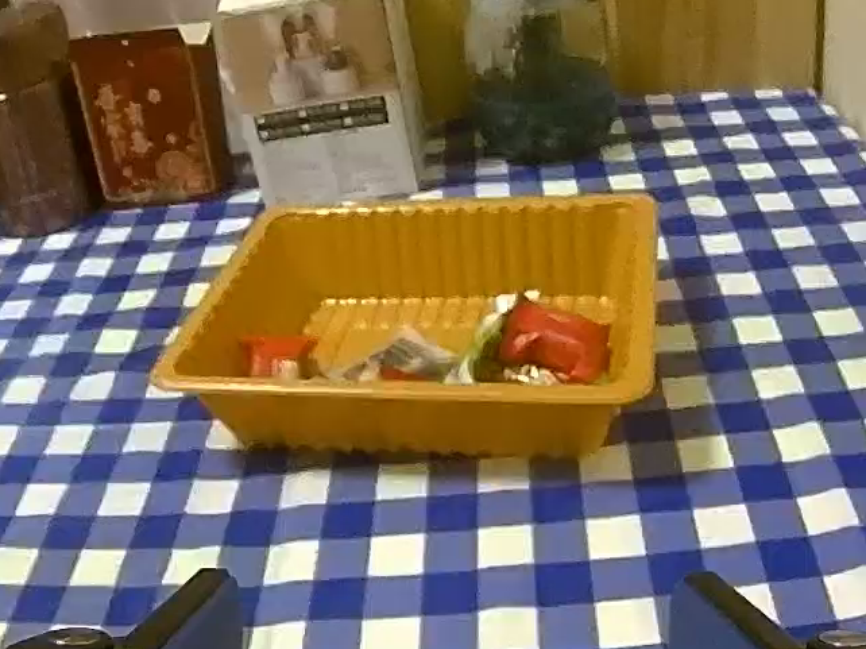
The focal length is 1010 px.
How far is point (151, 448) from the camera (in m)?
0.589
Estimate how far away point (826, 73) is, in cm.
90.9
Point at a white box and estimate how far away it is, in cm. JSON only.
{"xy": [320, 81], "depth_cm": 76.8}
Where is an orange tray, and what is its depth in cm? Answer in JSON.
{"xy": [341, 275], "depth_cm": 69.5}
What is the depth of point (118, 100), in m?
0.805
